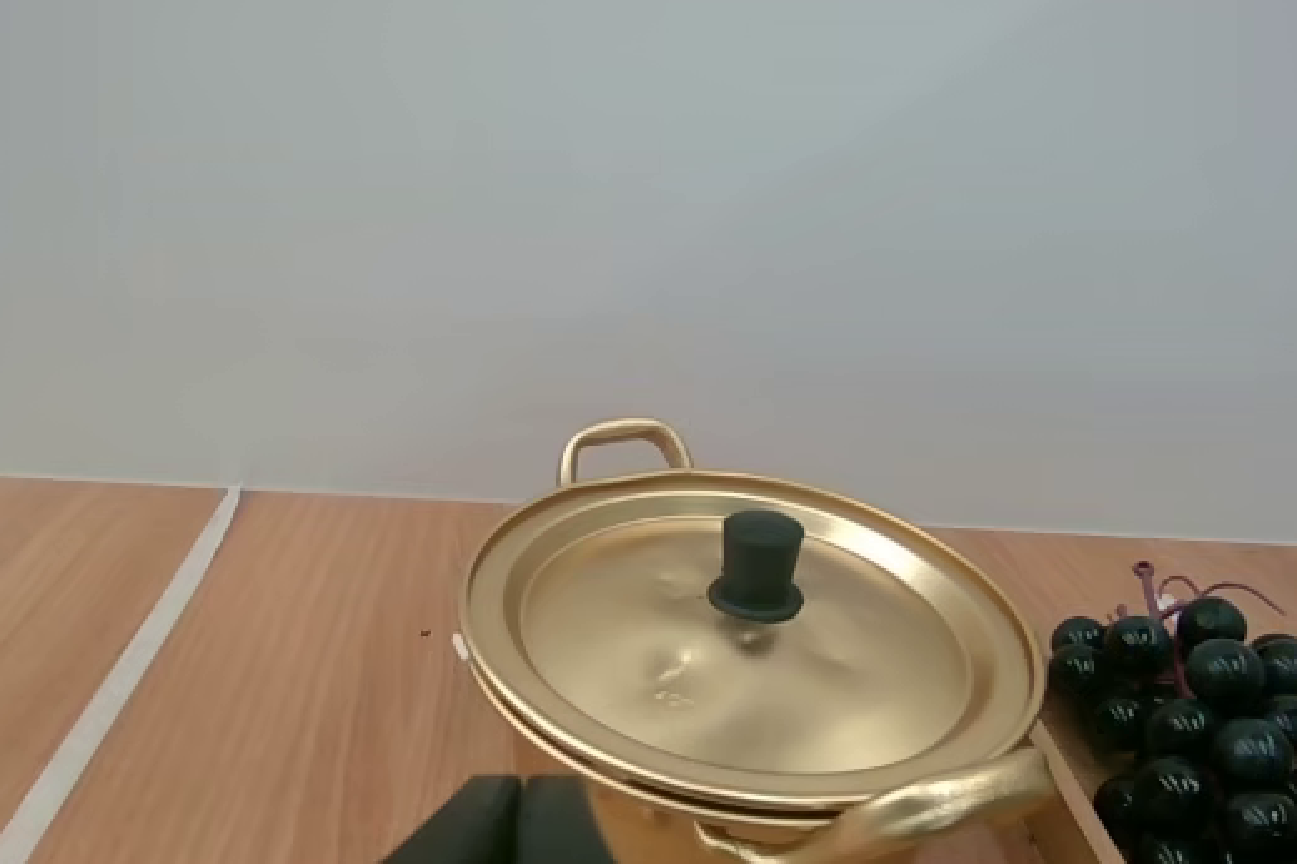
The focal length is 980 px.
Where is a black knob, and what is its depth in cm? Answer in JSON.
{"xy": [757, 559], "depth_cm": 27.6}
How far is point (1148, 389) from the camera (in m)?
0.483
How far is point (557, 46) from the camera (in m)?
0.395
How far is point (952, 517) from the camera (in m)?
0.517
